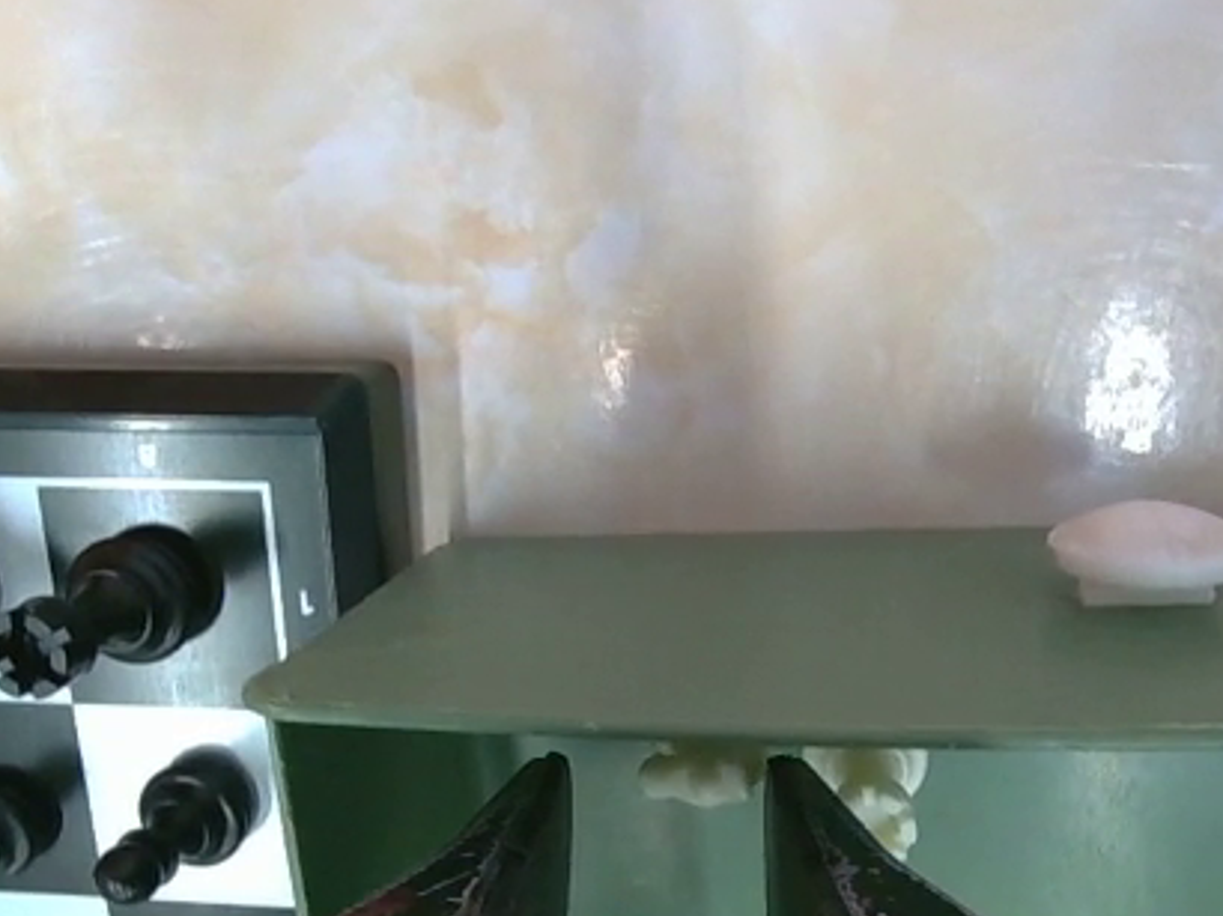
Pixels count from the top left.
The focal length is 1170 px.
### In the wrist camera image, which vertical direction is the pawn at (x=198, y=807) from the board at (x=31, y=463)? Reply with down or up.
Options: up | down
down

### Hey, can you tell me if the pawn at (x=198, y=807) is narrower than 0.03 meters?
Options: Yes | No
Yes

### The camera is staying still. Which way should the board at (x=31, y=463) move so it's centred from side to side in the photo?
Options: left | right
right

### Without touching the camera, which way should the pawn at (x=198, y=807) be moved sideways so that it's centred horizontally in the frame?
Options: left | right
right

